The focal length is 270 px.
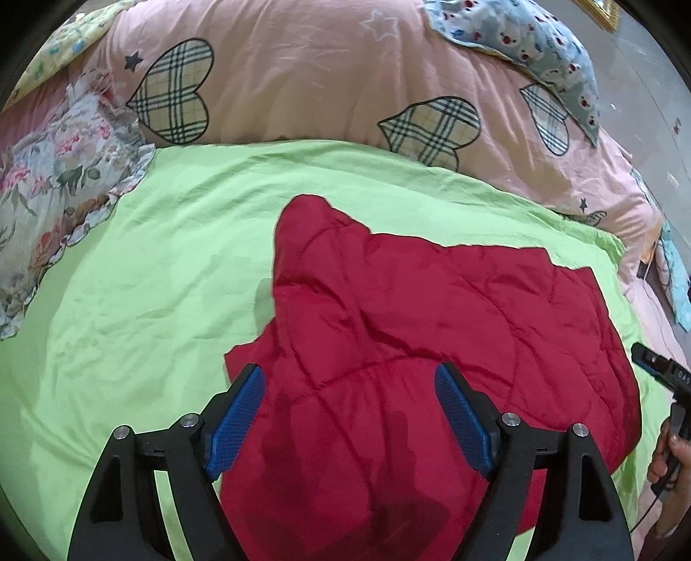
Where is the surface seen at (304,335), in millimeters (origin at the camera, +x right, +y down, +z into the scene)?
(-22, 26, 146)

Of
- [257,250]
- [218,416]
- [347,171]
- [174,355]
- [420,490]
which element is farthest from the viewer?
[347,171]

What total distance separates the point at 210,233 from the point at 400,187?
316 millimetres

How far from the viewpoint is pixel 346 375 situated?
140mm

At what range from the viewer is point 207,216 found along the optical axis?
0.321 meters

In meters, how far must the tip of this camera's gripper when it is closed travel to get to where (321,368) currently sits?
0.015

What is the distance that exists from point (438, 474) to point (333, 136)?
1.587 feet

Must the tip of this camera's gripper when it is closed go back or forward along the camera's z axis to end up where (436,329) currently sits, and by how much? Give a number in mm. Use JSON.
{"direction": "forward", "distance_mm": 40}

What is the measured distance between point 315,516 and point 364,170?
0.454 metres

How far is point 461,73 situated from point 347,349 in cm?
48.9

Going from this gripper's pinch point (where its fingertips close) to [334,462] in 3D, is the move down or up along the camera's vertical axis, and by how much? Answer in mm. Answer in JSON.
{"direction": "down", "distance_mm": 46}

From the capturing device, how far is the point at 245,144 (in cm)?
40.5

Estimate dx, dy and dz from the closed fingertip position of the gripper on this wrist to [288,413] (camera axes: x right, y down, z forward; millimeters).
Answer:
(-27, 25, -13)

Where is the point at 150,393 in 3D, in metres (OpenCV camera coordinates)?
(-0.179, 0.096, 0.185)

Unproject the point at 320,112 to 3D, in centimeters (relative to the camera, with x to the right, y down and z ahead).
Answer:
(-4.1, -29.8, 37.8)

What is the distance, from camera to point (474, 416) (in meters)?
0.072

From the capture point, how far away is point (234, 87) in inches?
12.73

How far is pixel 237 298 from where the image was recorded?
26.5cm

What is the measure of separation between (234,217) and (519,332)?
0.350m

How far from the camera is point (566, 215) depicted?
1.660 feet

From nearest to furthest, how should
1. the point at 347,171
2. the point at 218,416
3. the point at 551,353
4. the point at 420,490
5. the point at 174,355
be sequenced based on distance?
the point at 218,416 < the point at 420,490 < the point at 551,353 < the point at 174,355 < the point at 347,171

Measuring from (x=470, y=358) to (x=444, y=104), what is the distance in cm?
43.0

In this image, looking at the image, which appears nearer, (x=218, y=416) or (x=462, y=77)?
(x=218, y=416)

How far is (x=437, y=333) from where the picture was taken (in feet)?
0.554

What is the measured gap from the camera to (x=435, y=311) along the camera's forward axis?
0.587 feet

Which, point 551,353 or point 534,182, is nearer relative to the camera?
point 551,353

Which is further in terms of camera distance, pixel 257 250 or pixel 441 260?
pixel 257 250
